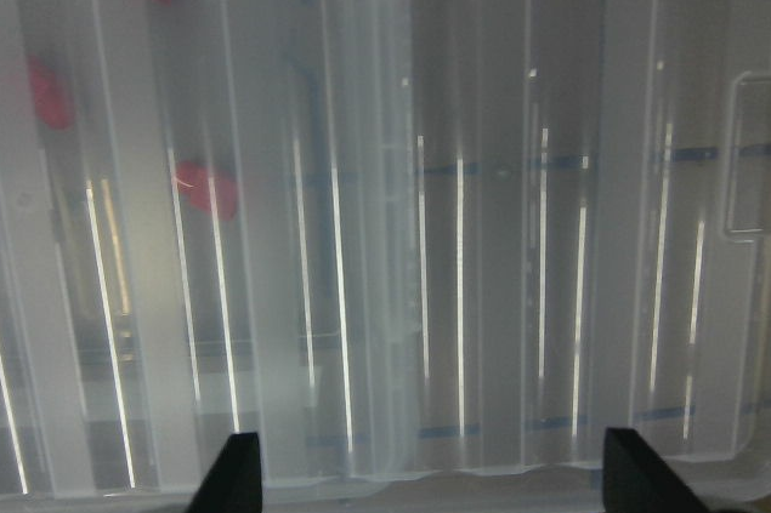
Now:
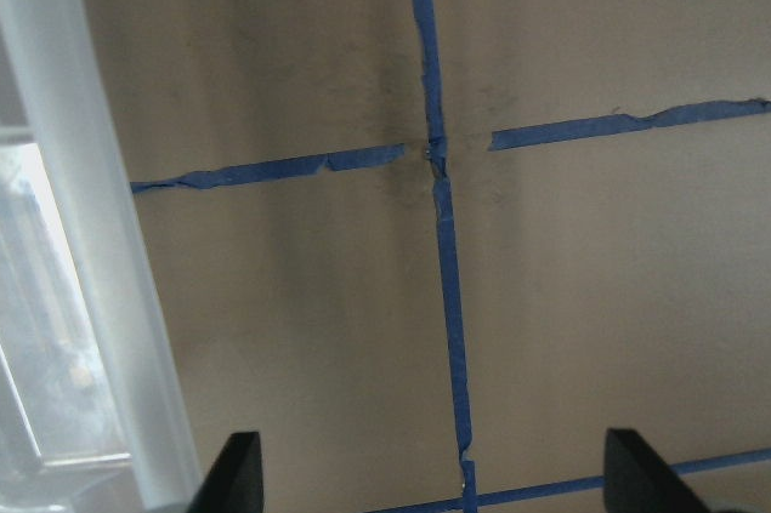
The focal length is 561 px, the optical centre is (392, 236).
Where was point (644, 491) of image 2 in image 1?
on the gripper
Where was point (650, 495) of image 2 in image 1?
on the gripper
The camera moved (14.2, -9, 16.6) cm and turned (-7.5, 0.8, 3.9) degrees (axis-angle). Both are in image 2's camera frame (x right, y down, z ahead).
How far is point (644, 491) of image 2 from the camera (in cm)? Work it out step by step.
Match in image 1: it moves with the camera, so can't triangulate
Estimated depth ≈ 12.2 cm
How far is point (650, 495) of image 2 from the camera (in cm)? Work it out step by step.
Match in image 1: it moves with the camera, so can't triangulate
Estimated depth ≈ 11.9 cm
